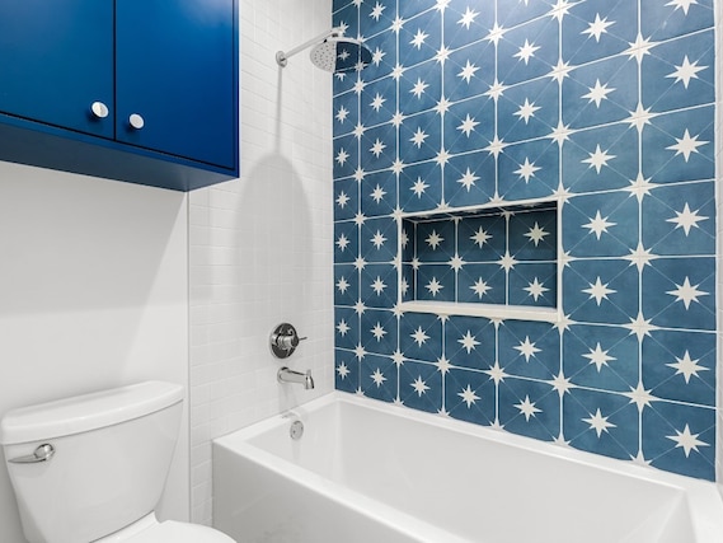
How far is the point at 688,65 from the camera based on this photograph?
1277 mm

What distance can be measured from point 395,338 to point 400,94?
1.11 m

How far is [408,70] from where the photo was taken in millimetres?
1830

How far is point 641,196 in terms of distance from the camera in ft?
4.41

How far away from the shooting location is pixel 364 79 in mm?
1977

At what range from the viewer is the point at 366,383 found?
78.0 inches

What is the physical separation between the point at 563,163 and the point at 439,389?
1012 millimetres

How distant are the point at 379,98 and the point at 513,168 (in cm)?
74

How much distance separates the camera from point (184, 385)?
4.71ft

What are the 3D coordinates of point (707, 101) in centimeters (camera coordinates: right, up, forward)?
(102, 50, 125)

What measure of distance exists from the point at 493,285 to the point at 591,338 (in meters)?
0.42

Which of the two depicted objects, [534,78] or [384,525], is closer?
[384,525]

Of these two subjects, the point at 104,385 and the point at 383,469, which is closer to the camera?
the point at 104,385

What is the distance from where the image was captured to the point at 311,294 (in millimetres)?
1964

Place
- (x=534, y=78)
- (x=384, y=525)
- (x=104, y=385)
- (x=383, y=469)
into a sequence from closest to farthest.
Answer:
(x=384, y=525) < (x=104, y=385) < (x=534, y=78) < (x=383, y=469)

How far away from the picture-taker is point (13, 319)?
3.36 feet

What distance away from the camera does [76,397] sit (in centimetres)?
112

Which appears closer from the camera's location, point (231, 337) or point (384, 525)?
point (384, 525)

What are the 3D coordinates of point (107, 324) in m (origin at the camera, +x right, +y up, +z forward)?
(-0.79, -0.17, 1.22)

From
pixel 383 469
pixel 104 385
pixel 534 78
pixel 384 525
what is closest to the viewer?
pixel 384 525

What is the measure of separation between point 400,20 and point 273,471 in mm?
1919

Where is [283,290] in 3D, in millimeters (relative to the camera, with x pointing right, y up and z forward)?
(-352, -87, 1818)

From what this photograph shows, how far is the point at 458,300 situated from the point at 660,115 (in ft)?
3.11
